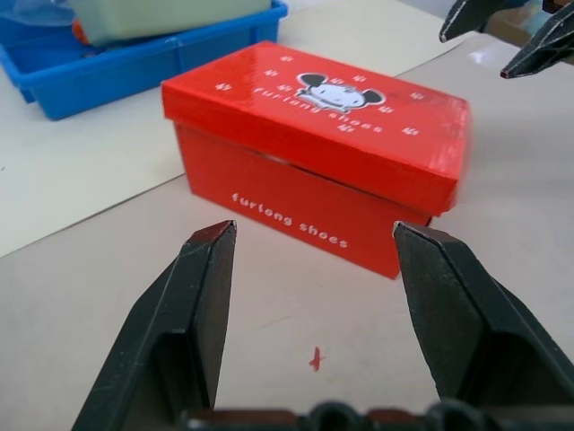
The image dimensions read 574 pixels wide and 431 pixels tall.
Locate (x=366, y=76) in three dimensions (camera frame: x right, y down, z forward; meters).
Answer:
(0.071, -0.125, 0.311)

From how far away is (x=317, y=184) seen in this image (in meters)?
0.247

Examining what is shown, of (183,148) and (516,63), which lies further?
(183,148)

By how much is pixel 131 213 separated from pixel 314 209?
164mm

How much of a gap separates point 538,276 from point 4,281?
1.369 feet

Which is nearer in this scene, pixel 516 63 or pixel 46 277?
pixel 516 63

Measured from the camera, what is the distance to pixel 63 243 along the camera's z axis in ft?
0.942

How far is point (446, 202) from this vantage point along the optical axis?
20.8 centimetres

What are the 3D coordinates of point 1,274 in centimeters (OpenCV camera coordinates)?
(-21.8, 4.3, 26.6)

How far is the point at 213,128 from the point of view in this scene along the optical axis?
0.256m

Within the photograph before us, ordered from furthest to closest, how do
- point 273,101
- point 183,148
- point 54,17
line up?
point 54,17 > point 183,148 > point 273,101

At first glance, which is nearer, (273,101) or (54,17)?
(273,101)

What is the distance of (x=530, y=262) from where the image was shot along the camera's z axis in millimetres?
291

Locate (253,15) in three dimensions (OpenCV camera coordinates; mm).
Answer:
(-43, -265, 458)

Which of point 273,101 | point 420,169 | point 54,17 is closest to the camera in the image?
point 420,169

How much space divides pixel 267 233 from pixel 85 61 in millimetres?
268

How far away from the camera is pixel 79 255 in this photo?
0.280 meters

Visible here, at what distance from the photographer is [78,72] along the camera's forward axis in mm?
360

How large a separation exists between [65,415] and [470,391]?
0.231 meters

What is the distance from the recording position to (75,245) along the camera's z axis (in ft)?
0.938

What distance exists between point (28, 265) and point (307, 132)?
0.239 m

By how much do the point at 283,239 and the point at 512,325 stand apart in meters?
0.241

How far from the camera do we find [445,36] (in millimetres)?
259
